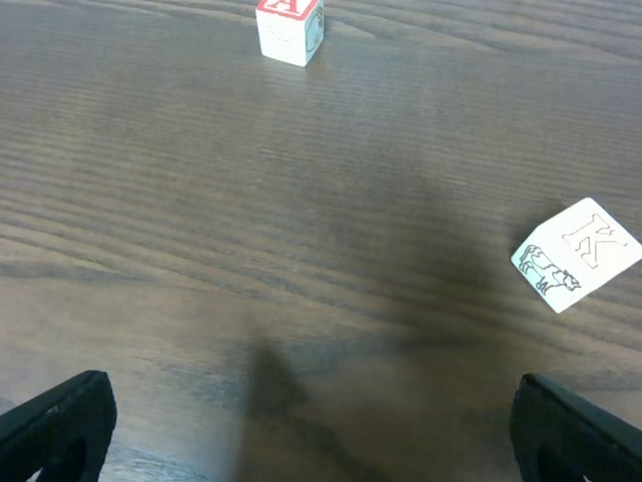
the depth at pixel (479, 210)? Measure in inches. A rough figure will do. 8 in
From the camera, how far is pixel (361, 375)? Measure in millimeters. 176 mm
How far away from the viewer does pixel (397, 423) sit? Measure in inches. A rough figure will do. 7 in
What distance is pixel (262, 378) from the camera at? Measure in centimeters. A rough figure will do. 18 cm
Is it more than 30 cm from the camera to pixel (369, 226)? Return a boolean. false
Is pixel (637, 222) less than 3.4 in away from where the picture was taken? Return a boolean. false
